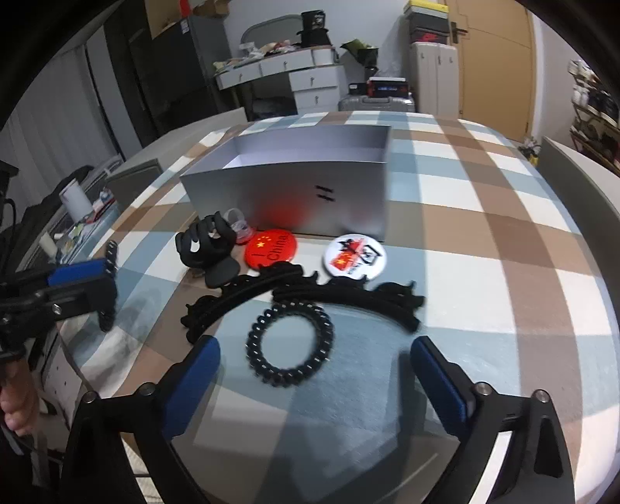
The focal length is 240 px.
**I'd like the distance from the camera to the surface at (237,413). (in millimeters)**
103 mm

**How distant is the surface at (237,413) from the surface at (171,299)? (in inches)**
4.4 in

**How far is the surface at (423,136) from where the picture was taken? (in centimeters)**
33.3 cm

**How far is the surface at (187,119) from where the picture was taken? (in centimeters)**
177.8 cm

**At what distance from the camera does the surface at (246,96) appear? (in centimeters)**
184.5 cm

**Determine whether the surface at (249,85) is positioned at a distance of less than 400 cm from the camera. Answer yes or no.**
yes

